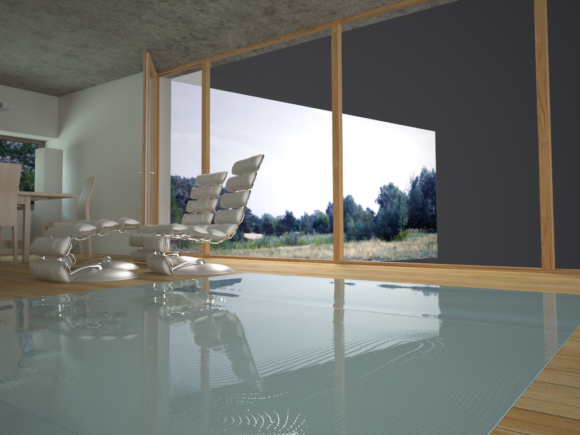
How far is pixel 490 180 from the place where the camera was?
163 inches

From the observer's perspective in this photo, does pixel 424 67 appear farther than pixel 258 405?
Yes

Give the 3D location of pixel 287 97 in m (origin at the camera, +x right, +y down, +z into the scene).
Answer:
(-0.03, -1.13, 5.43)

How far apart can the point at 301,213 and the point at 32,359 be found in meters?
3.98

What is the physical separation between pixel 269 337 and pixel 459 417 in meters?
0.79

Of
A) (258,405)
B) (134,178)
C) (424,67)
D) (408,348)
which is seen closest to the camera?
(258,405)

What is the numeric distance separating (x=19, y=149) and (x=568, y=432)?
8545 mm

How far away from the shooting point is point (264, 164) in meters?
5.59

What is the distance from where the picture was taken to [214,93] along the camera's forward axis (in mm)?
6096

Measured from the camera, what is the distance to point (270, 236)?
5.50 meters

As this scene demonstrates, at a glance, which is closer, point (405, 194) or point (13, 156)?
point (405, 194)

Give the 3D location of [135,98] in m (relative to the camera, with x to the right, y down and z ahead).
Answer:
(-2.09, -1.41, 6.79)

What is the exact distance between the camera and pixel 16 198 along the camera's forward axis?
511cm

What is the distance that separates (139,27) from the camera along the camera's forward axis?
5228mm

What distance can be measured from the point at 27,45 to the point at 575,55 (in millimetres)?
5535

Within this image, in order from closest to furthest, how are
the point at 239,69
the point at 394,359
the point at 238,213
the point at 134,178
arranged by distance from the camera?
the point at 394,359
the point at 238,213
the point at 239,69
the point at 134,178

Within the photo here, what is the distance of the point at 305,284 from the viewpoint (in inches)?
126

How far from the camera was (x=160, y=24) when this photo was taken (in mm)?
5142

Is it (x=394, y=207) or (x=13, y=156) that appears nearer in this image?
(x=394, y=207)

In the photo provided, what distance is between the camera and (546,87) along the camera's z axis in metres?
3.90

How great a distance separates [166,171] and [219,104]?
4.67 feet

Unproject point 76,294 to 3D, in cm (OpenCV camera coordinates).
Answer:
(-116, 50, 273)

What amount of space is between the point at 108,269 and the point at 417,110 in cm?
294
